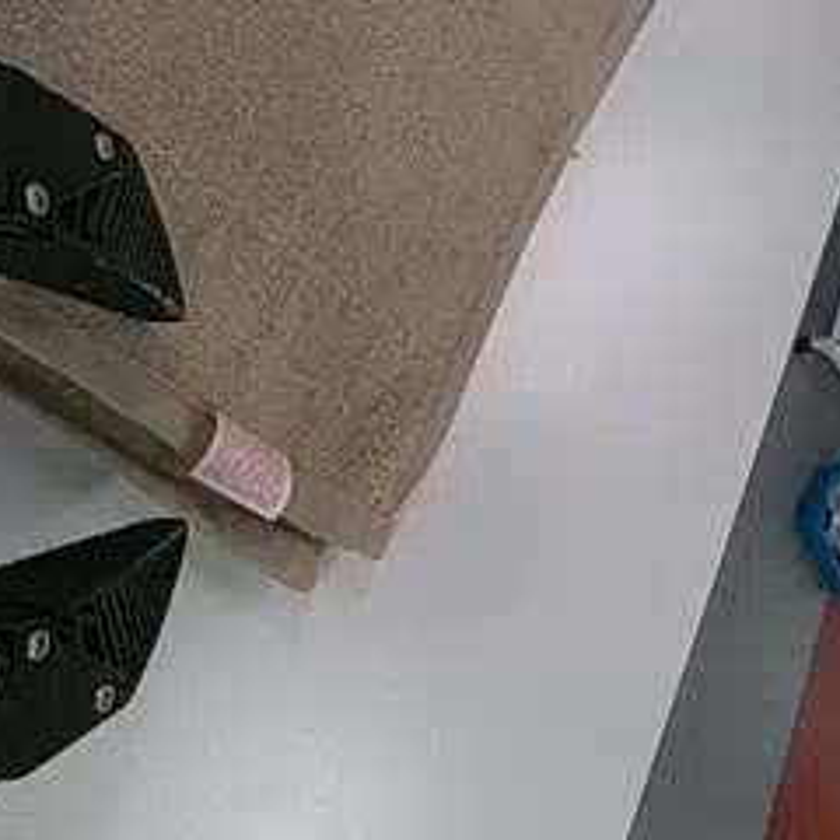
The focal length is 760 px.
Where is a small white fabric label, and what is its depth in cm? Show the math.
Position in the image: (243, 467)
Endpoints: (208, 448), (287, 492)
Apparent size = sqrt((287 - 208)^2 + (492 - 448)^2) = 90 px
True size: about 2.5 cm
Distance from the camera = focal length * true size / apparent size = 760 * 2.5 / 90 = 21.1 cm
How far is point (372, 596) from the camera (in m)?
0.25
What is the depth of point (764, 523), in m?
1.75
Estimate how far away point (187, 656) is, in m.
0.21
